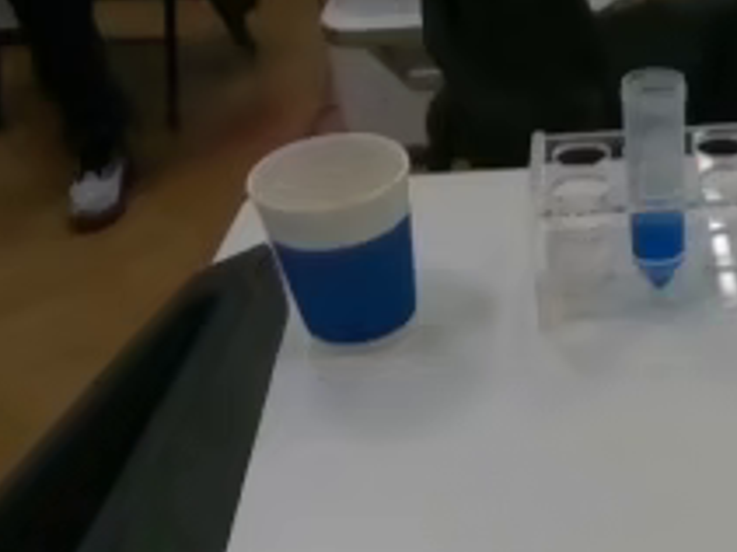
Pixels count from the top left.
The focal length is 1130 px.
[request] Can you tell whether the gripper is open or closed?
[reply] No, too little of it is visible
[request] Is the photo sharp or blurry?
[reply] The photo is rather blurry, with soft edges and little fine detail.
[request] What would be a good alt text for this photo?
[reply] A white and blue cup on a white table beside a clear rack holding a tube of blue liquid.
[request] Depth estimate for the blue tube at (654, 165), please. Reply in plain English.
[reply] The camera depth at the blue tube at (654, 165) is 520 millimetres.
[request] What is the Euclidean distance between the blue tube at (654, 165) and the point at (57, 274)? Reply in plain English.
[reply] Measured point to point, the blue tube at (654, 165) and the point at (57, 274) are 1784 millimetres apart.
[request] The point at (57, 274) and the point at (557, 462): which of them is farther from the lens? Reply in plain English.
[reply] Given the point at (57, 274) and the point at (557, 462), the farther one from the lens is the point at (57, 274).
[request] Work out how far the point at (358, 319) is from the camera's viewpoint. Reply in plain English.
[reply] The distance between the lens and the point at (358, 319) is 572 millimetres.
